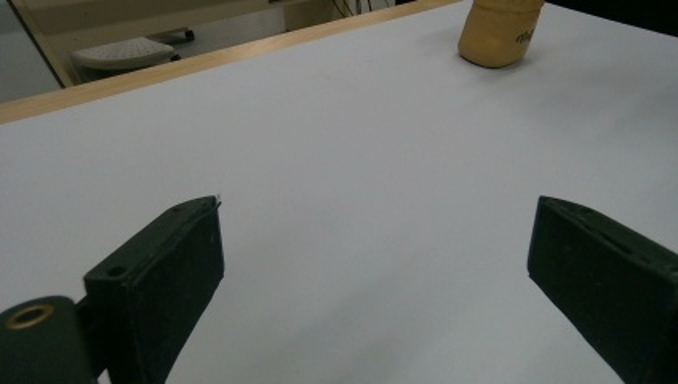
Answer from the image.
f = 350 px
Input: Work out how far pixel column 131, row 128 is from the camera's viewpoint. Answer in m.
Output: Estimated at 0.309 m.
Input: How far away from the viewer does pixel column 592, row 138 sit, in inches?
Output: About 11.7 in from the camera.
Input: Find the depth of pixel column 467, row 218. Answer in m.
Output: The depth is 0.233 m.
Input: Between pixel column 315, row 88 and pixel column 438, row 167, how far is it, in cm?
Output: The distance is about 16.1 cm.
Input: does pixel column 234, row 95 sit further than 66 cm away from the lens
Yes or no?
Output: no
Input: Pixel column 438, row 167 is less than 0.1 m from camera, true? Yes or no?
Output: no
